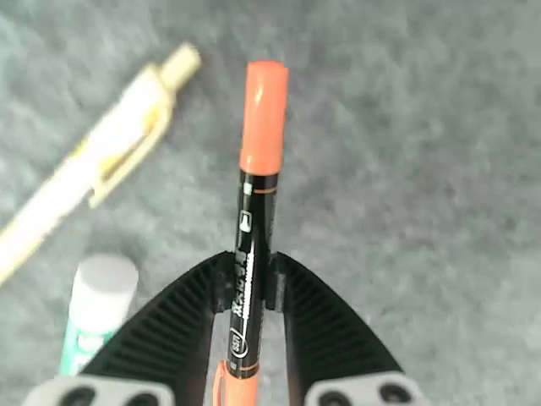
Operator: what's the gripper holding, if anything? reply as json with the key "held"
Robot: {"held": "marker"}
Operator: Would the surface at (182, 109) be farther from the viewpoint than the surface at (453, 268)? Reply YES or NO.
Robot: NO
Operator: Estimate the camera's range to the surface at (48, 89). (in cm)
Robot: 11.0 cm
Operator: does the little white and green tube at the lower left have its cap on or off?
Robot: its white cap is on.
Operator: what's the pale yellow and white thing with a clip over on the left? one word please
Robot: pen
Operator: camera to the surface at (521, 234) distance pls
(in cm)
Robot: 14.3 cm
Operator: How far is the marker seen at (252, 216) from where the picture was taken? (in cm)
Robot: 11.3 cm
